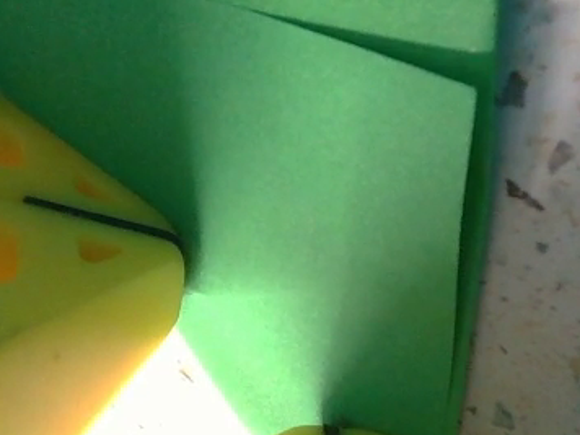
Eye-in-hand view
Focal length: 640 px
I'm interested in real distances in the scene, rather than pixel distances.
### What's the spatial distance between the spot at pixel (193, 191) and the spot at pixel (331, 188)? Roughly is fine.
0.02m.

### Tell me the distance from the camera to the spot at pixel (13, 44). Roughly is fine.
0.09m.

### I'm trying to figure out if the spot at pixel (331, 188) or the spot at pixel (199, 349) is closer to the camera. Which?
The spot at pixel (331, 188).

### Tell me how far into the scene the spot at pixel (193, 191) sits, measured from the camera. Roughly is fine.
0.08m.

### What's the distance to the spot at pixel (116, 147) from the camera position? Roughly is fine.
0.09m.

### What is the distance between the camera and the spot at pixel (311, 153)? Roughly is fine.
0.07m.

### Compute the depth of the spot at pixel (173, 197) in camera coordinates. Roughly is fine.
0.09m.

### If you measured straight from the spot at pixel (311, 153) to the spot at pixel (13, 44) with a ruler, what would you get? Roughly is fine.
0.05m.

